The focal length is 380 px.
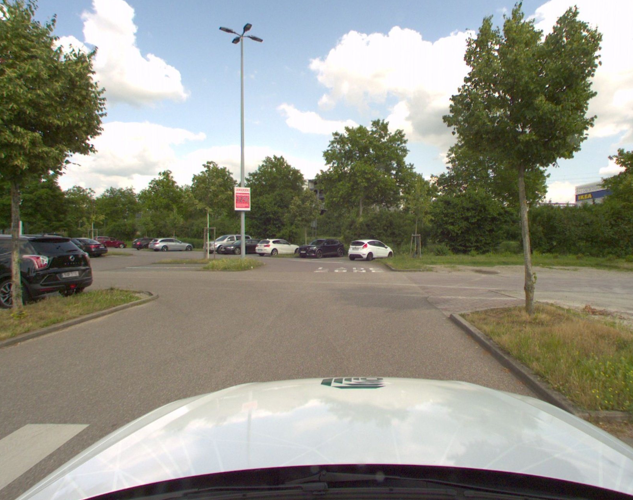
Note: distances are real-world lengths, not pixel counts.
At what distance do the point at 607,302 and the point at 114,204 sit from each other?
87788mm

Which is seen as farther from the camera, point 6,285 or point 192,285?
point 192,285

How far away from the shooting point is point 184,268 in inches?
752

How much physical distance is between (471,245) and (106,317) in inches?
1066

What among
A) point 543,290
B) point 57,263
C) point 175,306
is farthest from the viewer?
point 543,290

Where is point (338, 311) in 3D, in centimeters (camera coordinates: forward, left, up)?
(758, -46, -119)

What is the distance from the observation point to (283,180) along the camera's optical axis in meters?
53.1

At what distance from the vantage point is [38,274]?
8.78 m

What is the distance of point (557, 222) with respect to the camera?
25.3 m

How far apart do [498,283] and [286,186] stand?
46344 millimetres

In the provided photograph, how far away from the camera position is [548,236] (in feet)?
87.4

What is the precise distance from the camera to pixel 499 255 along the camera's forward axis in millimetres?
24293

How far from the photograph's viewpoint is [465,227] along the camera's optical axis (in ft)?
94.9

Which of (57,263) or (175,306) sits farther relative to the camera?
(57,263)

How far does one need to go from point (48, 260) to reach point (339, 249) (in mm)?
23271

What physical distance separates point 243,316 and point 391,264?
12.5 meters

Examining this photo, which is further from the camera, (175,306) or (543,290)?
(543,290)

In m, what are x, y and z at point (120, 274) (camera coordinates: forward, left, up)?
(16.16, 7.84, -0.94)

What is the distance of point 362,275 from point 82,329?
955 cm

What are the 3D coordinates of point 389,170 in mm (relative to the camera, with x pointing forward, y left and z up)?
(44750, -8968, 9414)

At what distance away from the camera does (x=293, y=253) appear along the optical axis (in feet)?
101

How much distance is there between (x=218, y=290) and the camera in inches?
433

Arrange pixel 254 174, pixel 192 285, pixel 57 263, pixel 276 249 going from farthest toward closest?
pixel 254 174 → pixel 276 249 → pixel 192 285 → pixel 57 263
